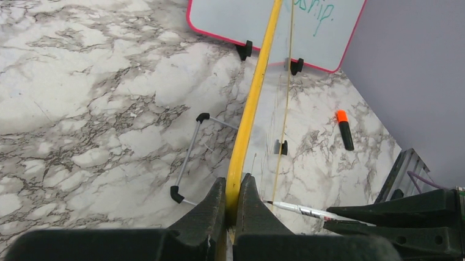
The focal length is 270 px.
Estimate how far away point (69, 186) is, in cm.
29.4
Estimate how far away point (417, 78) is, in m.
0.717
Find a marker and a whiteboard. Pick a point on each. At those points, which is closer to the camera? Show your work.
Marker: at (341, 114), depth ~ 66.1 cm
Whiteboard: at (231, 21), depth ~ 50.7 cm
Depths: 50.7 < 66.1
Closer to the camera: whiteboard
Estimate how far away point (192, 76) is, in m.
0.461
